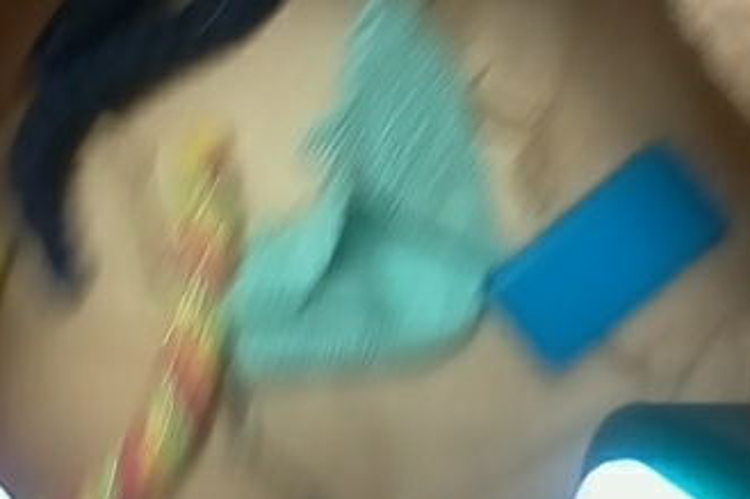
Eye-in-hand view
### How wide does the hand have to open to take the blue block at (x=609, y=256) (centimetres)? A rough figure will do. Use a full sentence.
The breadth of the blue block at (x=609, y=256) is about 3 centimetres.

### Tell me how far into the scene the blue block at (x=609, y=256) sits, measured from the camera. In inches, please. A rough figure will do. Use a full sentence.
From the lens, the blue block at (x=609, y=256) is about 8 inches away.

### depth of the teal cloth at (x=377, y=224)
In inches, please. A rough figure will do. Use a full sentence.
Measured from the camera, the teal cloth at (x=377, y=224) is 8 inches away.

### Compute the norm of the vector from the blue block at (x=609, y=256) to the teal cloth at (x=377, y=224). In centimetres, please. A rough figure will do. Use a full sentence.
The vector from the blue block at (x=609, y=256) to the teal cloth at (x=377, y=224) has a length of 6 centimetres.

